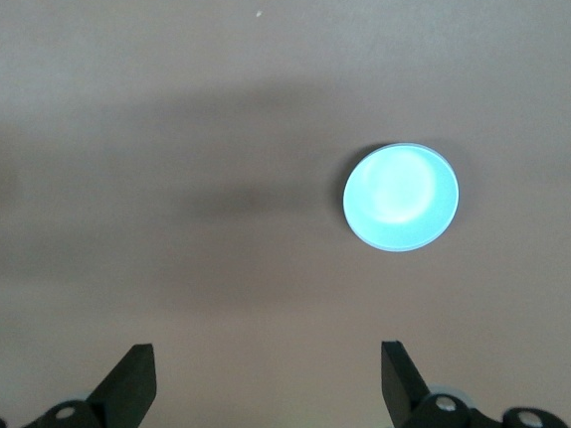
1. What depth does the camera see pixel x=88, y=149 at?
Around 46.9 cm.
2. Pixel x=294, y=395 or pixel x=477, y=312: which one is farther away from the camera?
Probably pixel x=294, y=395.
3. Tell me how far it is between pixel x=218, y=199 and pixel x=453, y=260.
It comes to 29.7 cm.
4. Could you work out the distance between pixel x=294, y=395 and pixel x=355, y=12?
My estimate is 52.0 cm.
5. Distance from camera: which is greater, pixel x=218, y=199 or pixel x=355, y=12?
Pixel x=218, y=199, I'd say.
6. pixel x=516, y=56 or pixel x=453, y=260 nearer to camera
pixel x=516, y=56
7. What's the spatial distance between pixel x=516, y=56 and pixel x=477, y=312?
I'd say 30.8 cm.
